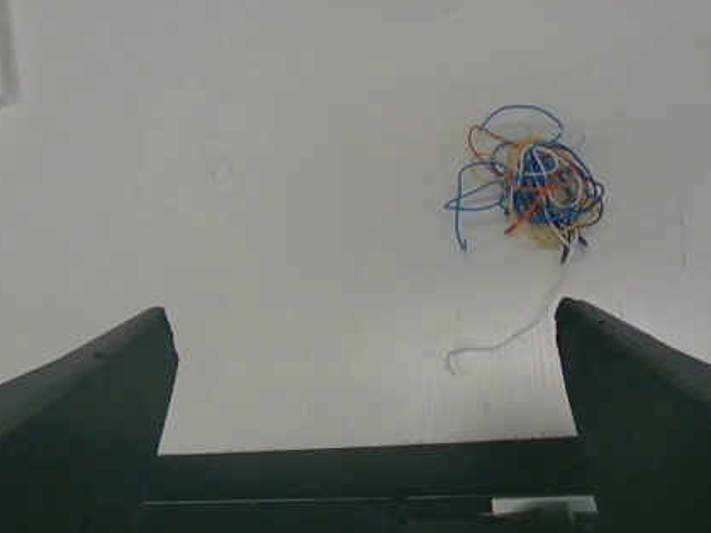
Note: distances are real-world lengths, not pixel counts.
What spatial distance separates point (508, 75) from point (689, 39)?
0.134 meters

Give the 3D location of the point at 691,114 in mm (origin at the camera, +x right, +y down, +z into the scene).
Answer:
(243, -110, 466)

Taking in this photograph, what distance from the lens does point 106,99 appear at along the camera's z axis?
623 mm

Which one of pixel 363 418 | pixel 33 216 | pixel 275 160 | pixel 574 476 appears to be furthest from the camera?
pixel 33 216

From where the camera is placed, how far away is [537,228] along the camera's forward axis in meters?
0.485

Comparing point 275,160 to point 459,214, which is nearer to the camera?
point 459,214

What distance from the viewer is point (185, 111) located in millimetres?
594

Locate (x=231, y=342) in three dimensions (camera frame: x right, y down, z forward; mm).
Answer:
(-100, 60, 541)

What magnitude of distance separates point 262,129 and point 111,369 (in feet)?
1.562

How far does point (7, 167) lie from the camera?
64.3cm

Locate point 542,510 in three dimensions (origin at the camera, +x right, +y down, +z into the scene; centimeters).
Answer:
(9.7, 12.6, 34.7)

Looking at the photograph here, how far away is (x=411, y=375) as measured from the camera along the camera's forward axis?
49.4 cm

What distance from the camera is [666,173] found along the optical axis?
0.464 m

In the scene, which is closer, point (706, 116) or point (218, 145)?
point (706, 116)

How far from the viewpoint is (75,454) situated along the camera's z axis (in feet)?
0.327

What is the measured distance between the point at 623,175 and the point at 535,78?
10.2 centimetres

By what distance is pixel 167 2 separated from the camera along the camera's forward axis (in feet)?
2.041

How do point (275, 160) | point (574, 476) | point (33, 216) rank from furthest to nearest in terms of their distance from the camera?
1. point (33, 216)
2. point (275, 160)
3. point (574, 476)

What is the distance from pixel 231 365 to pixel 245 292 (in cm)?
5.9

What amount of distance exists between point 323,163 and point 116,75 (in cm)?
23.7

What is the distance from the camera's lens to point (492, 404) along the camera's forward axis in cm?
47.4

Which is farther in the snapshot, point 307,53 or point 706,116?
point 307,53

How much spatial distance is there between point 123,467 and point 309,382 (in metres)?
0.401
